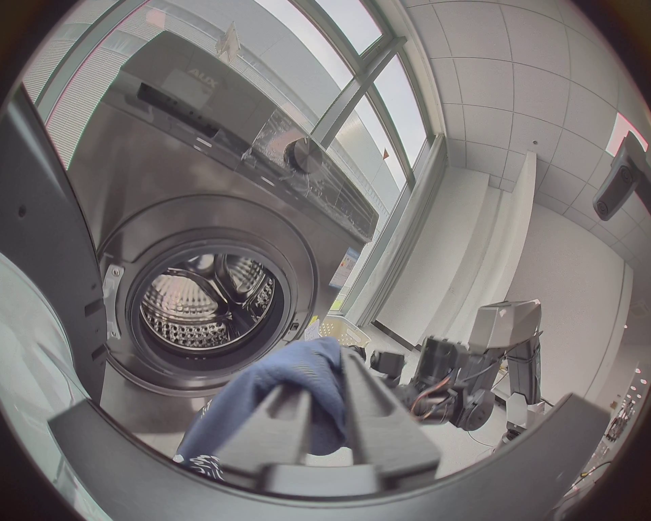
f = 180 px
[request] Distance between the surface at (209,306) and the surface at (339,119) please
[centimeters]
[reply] 124.8 cm
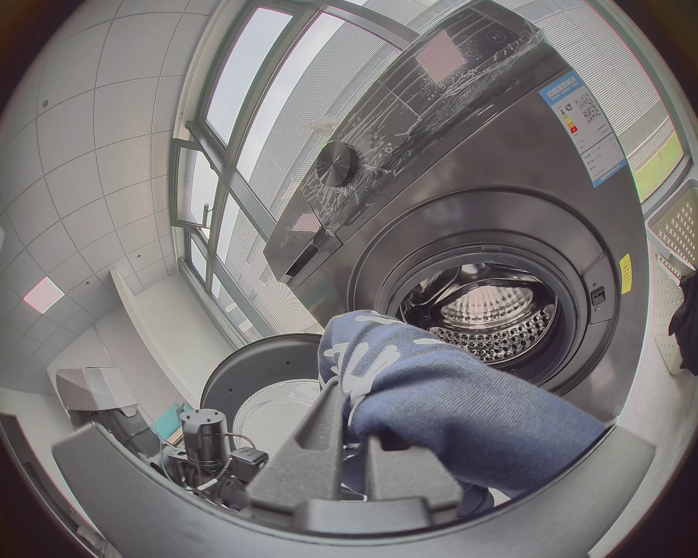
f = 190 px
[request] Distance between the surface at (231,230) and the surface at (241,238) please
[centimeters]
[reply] 21.8 cm
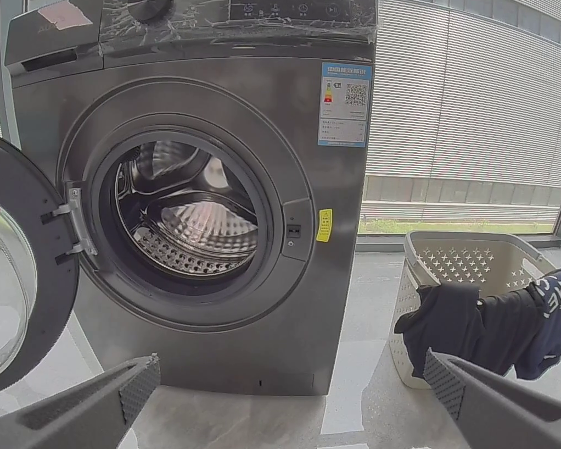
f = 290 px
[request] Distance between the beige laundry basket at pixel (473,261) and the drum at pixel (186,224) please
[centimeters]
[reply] 81.6 cm
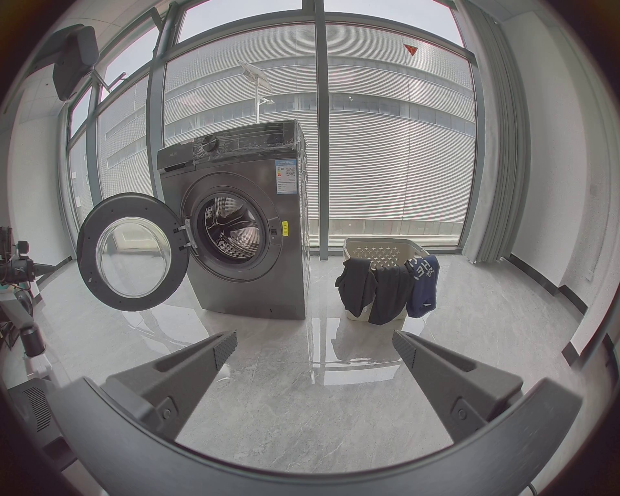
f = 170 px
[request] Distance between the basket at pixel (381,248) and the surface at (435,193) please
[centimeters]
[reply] 96.2 cm
